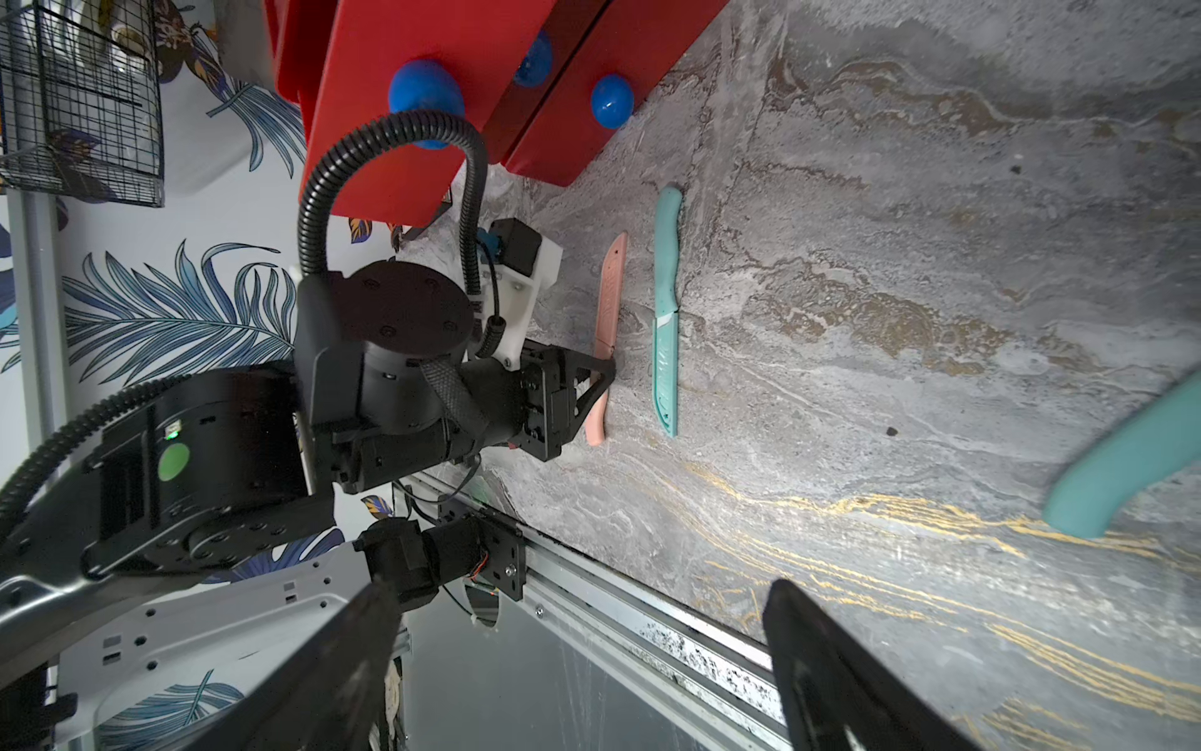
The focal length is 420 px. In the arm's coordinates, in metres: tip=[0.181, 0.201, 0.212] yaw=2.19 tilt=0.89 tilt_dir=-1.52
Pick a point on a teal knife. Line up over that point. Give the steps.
Teal knife: pixel (669, 199)
Where the gripper would land: (847, 459)
Error right in the image ≈ -0.112 m
Error up in the image ≈ 0.158 m
Image right, in the arm's axes = (cos(yaw), sin(yaw)) = (cos(2.19), sin(2.19)) = (-0.580, 0.814)
Image up, in the arm's axes = (-sin(yaw), cos(yaw)) = (-0.814, -0.580)
Move = error right · image right + error up · image up = -0.112 · (-0.580, 0.814) + 0.158 · (-0.814, -0.580) = (-0.064, -0.183) m
Goal = tip + move = (0.181, 0.201) + (-0.064, -0.183) = (0.117, 0.018) m
Length of the move = √((-0.064)² + (-0.183)²) = 0.194 m
Already lined up (within 0.02 m)? 0.194 ≥ 0.02, so no
